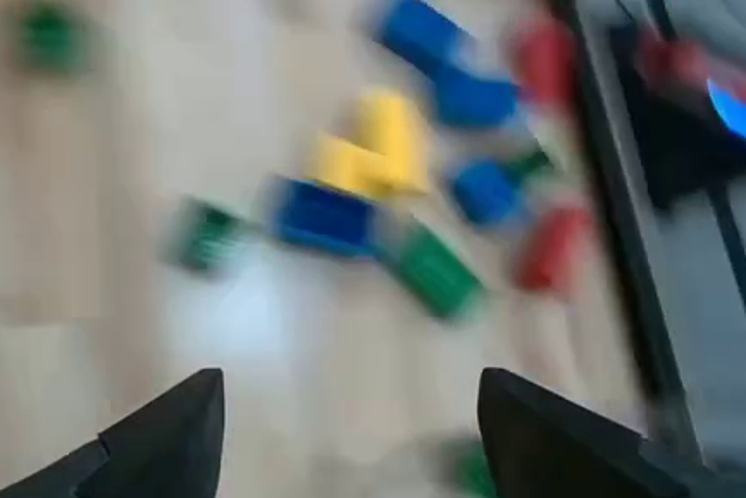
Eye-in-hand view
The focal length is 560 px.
If this photo were rotated 90 degrees counterclockwise, would the red block near <548, 262> be above or below the blue block near <326, 217>? above
To help someone find the red block near <548, 262>, should I tell them to look right of the small green block near <429, 267> in the image? yes
